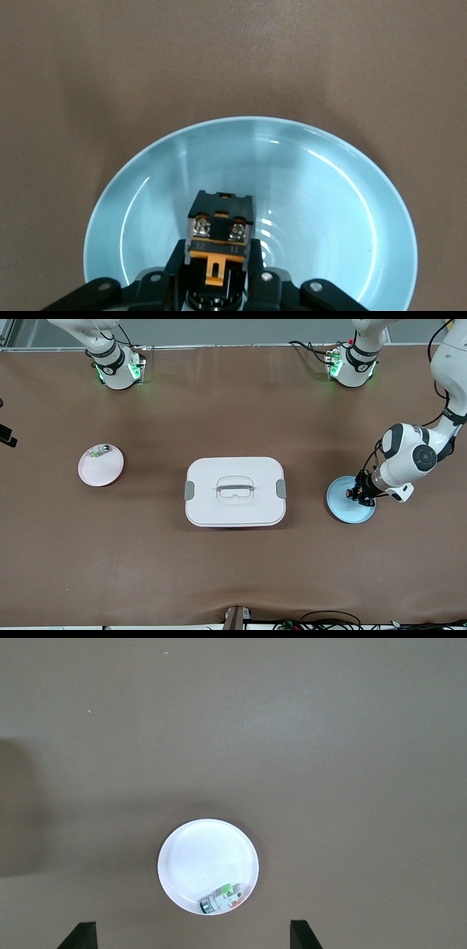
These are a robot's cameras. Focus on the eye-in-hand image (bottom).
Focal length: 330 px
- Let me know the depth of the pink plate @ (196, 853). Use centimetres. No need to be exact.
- The depth is 61 centimetres.
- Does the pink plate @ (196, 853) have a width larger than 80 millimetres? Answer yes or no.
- yes
